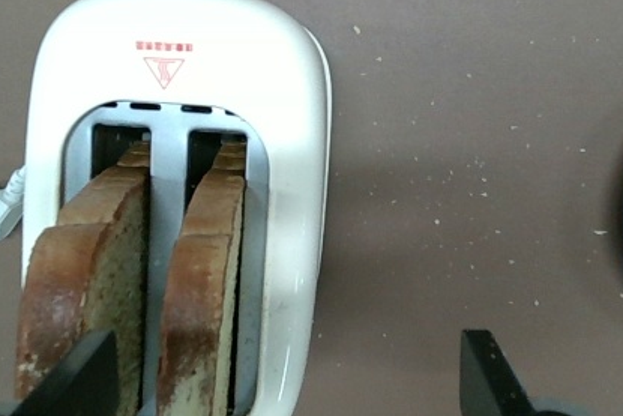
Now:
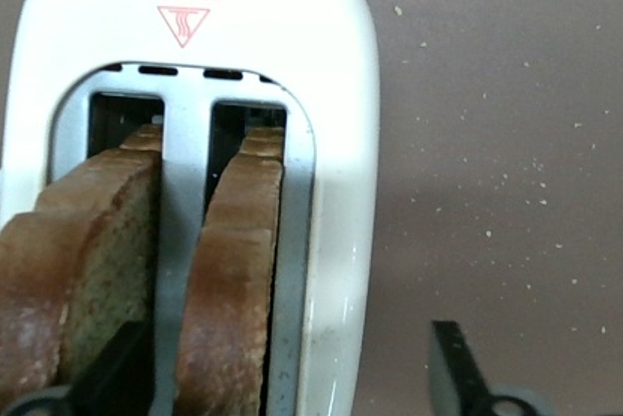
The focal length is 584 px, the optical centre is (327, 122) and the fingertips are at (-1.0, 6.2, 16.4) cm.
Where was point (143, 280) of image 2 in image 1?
[138, 270]
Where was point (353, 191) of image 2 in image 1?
[301, 199]
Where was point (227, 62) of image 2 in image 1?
[199, 100]
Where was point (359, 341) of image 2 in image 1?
[310, 314]
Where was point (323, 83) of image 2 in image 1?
[275, 115]
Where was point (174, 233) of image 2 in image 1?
[161, 232]
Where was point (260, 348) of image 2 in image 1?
[218, 321]
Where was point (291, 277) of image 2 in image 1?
[253, 265]
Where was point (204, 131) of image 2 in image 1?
[183, 153]
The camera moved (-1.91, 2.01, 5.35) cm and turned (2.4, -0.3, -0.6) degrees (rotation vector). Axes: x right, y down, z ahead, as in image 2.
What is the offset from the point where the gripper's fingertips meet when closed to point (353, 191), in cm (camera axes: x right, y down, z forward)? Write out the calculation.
Same point in image 1: (301, 199)
Lens distortion: small
Corrected for the turn = (301, 199) rotated by (-2.4, 0.3, 0.6) degrees = (303, 224)
Parallax in x = 303 − 353 = -50 px
Pixels from centre = 303 − 327 = -24 px
Depth = (focal length × move right − pixels from centre × move ahead) ÷ parallax = (584 × (-1.91) − (-24) × 5.35) ÷ (-50) = (-1115.44 − (-128.4)) ÷ (-50) = -987.04 ÷ (-50) = 19.7 cm
Right of the camera = (x − centre x) × depth ÷ focal length = (353 − 327) × 19.7 ÷ 584 = 0.9 cm
Down from the camera = (y − centre y) × depth ÷ focal length = (191 − 122) × 19.7 ÷ 584 = 2.3 cm
From the fingertips = (right, down, depth) − fingertips = (0.9, 2.3, 19.7) − (-1.0, 6.2, 16.4) = (1.9, -3.9, 3.3) cm
Would the fingertips close on that exact spot? no
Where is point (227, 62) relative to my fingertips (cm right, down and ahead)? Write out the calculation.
Same point in image 1: (199, 100)
Lens distortion: small
Corrected for the turn = (199, 100) rotated by (-2.4, 0.3, 0.6) degrees = (202, 123)
Parallax in y = 123 − 62 = 61 px
Pixels from centre = 123 − 122 = 1 px
Depth = (focal length × move down − pixels from centre × move ahead) ÷ parallax = (584 × 2.01 − 1 × 5.35) ÷ 61 = (1173.84 − 5.35) ÷ 61 = 1168.49 ÷ 61 = 19.2 cm
Right of the camera = (x − centre x) × depth ÷ focal length = (227 − 327) × 19.2 ÷ 584 = -3.3 cm
Down from the camera = (y − centre y) × depth ÷ focal length = (62 − 122) × 19.2 ÷ 584 = -2.0 cm
From the fingertips = (right, down, depth) − fingertips = (-3.3, -2.0, 19.2) − (-1.0, 6.2, 16.4) = (-2.3, -8.2, 2.8) cm
Would the fingertips close on that exact spot? no
